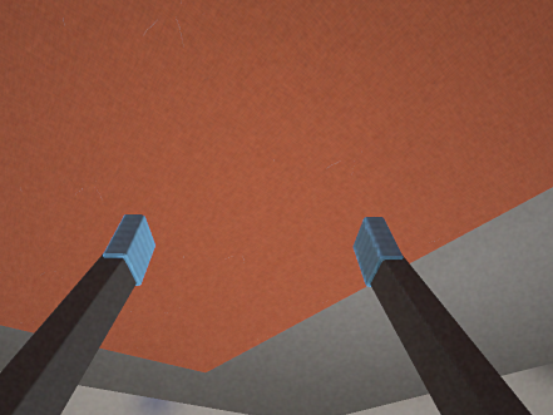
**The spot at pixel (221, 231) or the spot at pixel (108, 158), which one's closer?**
The spot at pixel (108, 158) is closer.

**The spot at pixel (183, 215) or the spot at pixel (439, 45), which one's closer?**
The spot at pixel (439, 45) is closer.

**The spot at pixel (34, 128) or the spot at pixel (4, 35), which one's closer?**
The spot at pixel (4, 35) is closer.

